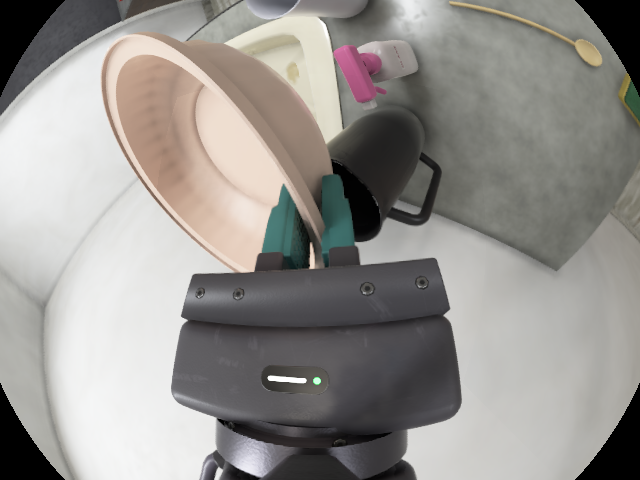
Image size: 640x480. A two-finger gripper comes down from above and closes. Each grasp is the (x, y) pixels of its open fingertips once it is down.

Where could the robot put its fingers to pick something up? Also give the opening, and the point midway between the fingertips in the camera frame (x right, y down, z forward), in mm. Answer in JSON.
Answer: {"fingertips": [[334, 59], [393, 81]], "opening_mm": 82, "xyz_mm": [51, -206, 192]}

